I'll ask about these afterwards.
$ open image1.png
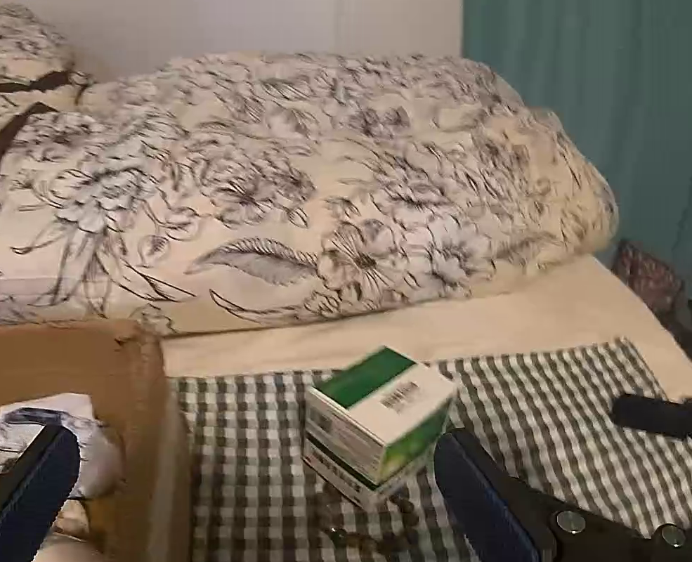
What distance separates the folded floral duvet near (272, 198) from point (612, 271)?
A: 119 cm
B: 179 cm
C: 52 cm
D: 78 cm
B: 179 cm
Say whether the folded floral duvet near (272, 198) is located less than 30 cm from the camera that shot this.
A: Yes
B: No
B: No
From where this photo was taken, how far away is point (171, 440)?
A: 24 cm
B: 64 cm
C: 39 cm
A: 24 cm
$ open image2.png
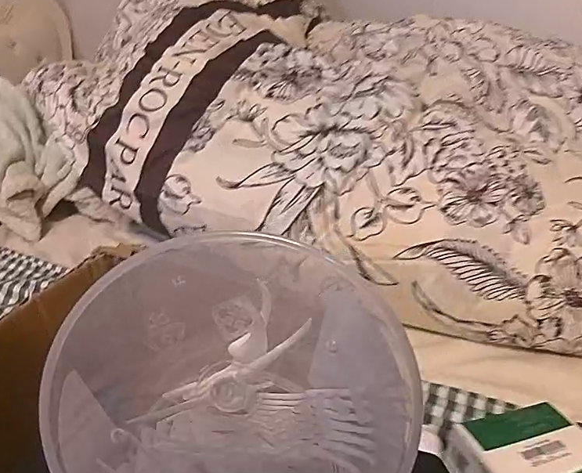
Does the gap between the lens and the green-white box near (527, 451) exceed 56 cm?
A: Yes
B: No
B: No
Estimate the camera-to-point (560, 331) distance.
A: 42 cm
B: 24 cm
A: 42 cm
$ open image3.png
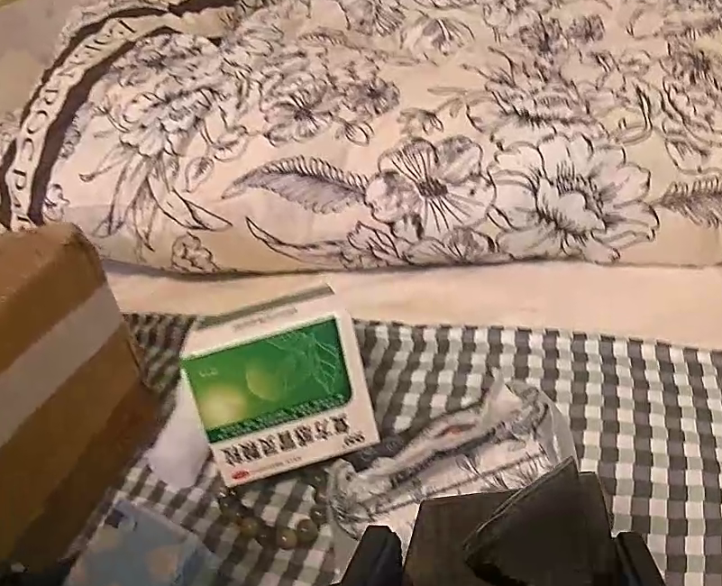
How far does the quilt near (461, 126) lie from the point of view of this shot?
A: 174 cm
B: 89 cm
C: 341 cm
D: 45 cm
D: 45 cm
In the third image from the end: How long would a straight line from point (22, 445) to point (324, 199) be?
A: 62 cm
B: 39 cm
B: 39 cm
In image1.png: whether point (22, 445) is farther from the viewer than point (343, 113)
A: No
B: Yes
A: No
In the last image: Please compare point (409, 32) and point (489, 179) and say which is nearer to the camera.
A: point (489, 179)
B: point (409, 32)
A: point (489, 179)
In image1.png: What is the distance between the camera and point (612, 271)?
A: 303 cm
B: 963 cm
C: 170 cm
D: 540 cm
C: 170 cm
